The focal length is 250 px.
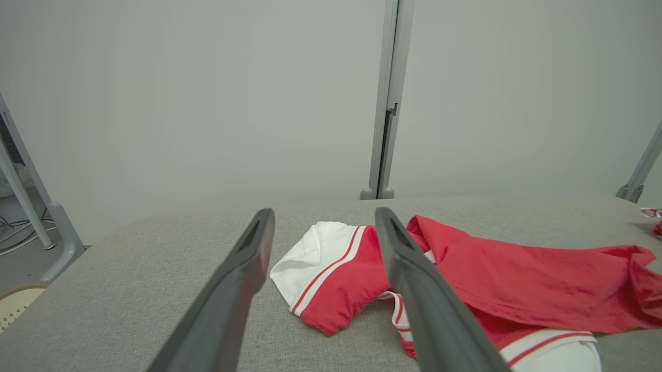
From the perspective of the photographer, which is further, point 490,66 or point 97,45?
point 490,66

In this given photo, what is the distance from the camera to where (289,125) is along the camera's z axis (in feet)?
2.348

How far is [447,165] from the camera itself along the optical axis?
2.712 feet

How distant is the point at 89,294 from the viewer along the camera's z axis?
28.7cm

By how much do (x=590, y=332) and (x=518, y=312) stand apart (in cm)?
7.0

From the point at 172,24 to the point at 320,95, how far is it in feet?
1.258

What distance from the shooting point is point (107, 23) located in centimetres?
54.9

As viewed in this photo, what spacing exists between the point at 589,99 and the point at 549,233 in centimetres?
71.0

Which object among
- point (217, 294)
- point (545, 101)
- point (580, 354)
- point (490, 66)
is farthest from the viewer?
point (545, 101)

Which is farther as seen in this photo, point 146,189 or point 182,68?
point 146,189

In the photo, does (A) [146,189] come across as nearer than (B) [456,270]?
No

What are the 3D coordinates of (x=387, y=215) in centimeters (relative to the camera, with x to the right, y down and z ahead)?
(2.3, 0.6, 10.1)

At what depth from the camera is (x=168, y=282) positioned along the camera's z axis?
0.297 m

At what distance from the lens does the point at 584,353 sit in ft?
0.680

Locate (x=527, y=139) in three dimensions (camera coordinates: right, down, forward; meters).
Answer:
(0.647, -0.197, 0.807)

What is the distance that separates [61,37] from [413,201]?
0.888 metres

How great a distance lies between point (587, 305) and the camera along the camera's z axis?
0.240 metres

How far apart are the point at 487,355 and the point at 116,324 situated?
0.333m

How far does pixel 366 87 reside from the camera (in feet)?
2.259

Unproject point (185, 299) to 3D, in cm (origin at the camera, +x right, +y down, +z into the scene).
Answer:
(-15.9, 11.1, 27.4)

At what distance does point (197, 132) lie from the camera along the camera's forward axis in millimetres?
694

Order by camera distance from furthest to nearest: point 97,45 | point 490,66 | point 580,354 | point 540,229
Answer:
point 490,66 > point 97,45 > point 540,229 > point 580,354

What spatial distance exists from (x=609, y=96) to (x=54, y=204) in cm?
177.0
